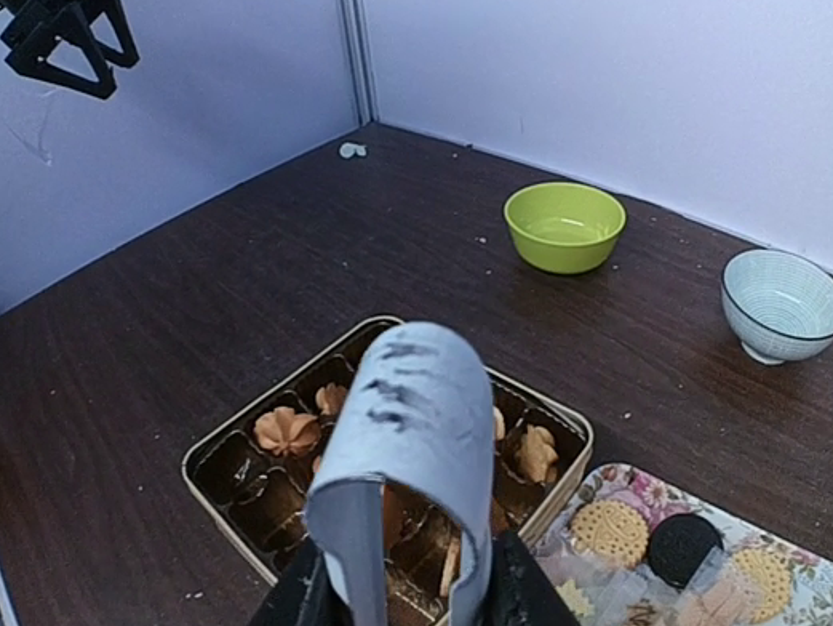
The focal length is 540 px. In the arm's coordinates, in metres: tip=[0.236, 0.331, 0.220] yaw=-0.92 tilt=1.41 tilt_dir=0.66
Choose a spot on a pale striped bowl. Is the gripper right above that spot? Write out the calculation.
Pale striped bowl: at (785, 308)
Spot straight below the gripper: (413, 554)
Error right in the image ~ 0.298 m
Error up in the image ~ 0.246 m
Image right, in the arm's axes = (cos(yaw), sin(yaw)) = (cos(-0.92), sin(-0.92)) = (0.606, -0.796)
Image up, in the arm's axes = (-sin(yaw), cos(yaw)) = (0.796, 0.606)
Move = error right * image right + error up * image up = 0.298 * (0.606, -0.796) + 0.246 * (0.796, 0.606) = (0.376, -0.088) m
Target = tip + move = (0.236, 0.331) + (0.376, -0.088) = (0.612, 0.243) m
Length of the move = sqrt(0.376**2 + (-0.088)**2) = 0.386 m
Lined up (within 0.02 m)? 0.386 >= 0.02, so no
